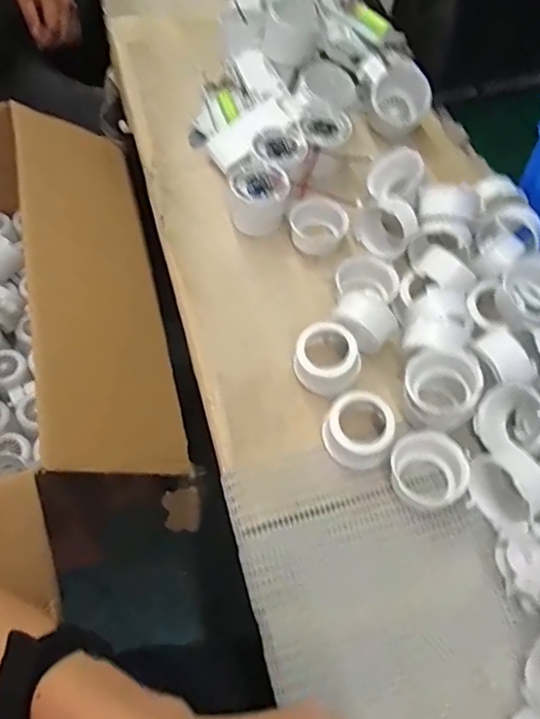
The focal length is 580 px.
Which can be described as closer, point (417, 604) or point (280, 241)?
point (417, 604)

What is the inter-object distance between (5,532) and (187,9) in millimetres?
647

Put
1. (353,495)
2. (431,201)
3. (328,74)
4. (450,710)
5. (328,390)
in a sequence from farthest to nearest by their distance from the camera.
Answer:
(328,74)
(431,201)
(328,390)
(353,495)
(450,710)

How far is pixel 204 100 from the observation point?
2.039 ft

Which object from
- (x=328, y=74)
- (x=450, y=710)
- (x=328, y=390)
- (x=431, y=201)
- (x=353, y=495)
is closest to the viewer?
(x=450, y=710)

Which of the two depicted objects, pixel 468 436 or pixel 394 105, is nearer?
pixel 468 436

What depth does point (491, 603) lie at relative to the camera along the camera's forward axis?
0.384 m

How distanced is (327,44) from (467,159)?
0.194m

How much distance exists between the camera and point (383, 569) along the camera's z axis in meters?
0.392

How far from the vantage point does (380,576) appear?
39.0cm

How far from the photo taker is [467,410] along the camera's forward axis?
414 mm

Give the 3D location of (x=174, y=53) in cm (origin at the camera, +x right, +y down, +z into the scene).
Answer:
(-11.2, -36.0, 67.4)

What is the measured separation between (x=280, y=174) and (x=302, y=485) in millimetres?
278

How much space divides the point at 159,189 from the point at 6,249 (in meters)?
0.373

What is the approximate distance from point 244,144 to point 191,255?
0.129 meters

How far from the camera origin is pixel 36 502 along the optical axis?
1.747 feet

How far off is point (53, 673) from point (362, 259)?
0.385 meters

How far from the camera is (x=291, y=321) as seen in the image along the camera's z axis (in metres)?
0.502

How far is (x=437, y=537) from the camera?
1.325 ft

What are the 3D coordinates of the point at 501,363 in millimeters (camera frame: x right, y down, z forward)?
(178, 3, 442)

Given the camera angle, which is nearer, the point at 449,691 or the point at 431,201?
the point at 449,691

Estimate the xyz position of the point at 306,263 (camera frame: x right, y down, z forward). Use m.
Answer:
(0.035, -0.090, 0.539)

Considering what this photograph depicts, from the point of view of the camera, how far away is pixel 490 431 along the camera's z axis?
17.02 inches
